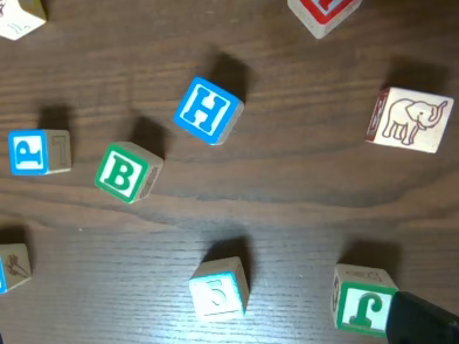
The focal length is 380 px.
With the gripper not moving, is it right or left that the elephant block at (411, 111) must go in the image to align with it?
left
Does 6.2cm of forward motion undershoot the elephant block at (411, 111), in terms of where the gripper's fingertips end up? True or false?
true
